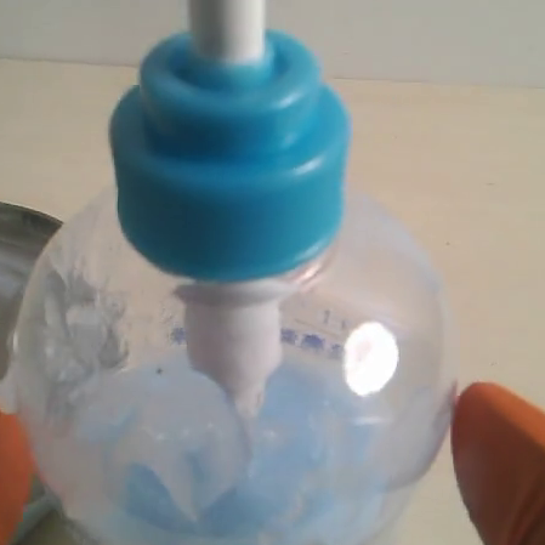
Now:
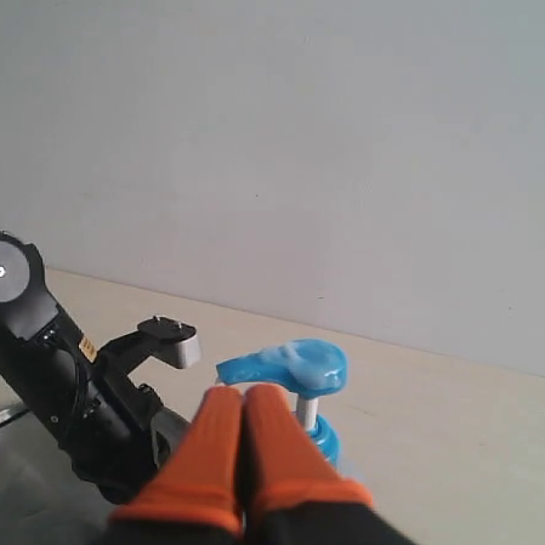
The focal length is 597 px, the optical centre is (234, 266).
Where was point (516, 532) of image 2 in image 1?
out of view
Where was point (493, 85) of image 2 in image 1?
out of view
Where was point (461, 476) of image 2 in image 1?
[472, 231]
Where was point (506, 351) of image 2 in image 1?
[505, 60]
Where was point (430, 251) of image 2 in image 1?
out of view
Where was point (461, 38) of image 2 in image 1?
out of view
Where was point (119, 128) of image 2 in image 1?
out of view
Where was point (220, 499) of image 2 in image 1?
on the gripper
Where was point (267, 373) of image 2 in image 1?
moved
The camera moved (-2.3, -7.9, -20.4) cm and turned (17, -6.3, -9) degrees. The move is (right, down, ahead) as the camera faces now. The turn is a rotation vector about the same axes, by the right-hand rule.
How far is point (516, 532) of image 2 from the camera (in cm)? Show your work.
In image 1: out of view, so can't triangulate
Depth by eye ≈ 50.6 cm
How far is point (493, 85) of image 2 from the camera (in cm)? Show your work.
In image 1: out of view, so can't triangulate
Depth by eye ≈ 57.0 cm
